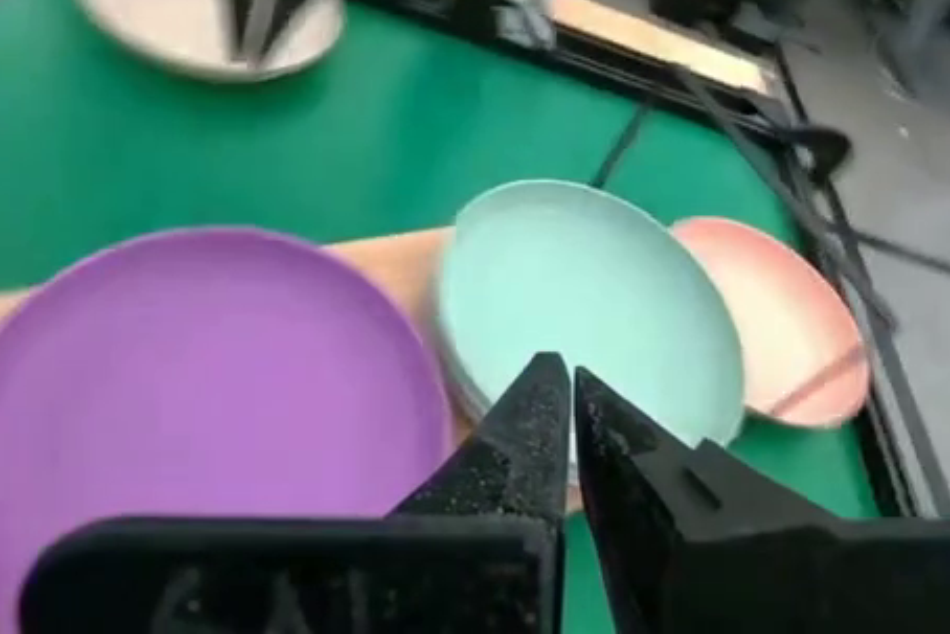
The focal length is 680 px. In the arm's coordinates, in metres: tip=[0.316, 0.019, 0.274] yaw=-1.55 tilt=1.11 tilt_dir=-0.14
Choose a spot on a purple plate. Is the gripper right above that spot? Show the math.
Purple plate: pixel (204, 383)
Going straight down, the gripper lands: below the picture
Offset right in the picture ≈ -0.086 m
Offset up in the picture ≈ 0.114 m
Picture right, in the arm's axes = (cos(yaw), sin(yaw)) = (cos(-1.55), sin(-1.55)) = (0.021, -1.000)
Picture up, in the arm's axes = (-sin(yaw), cos(yaw)) = (1.000, 0.021)
Move = offset right × picture right + offset up × picture up = -0.086 × (0.021, -1.000) + 0.114 × (1.000, 0.021) = (0.112, 0.088) m
Target = tip + move = (0.316, 0.019) + (0.112, 0.088) = (0.428, 0.107) m
Distance to move = √(0.112² + 0.088²) = 0.142 m
Lined up (within 0.02 m)? 0.142 ≥ 0.02, so no
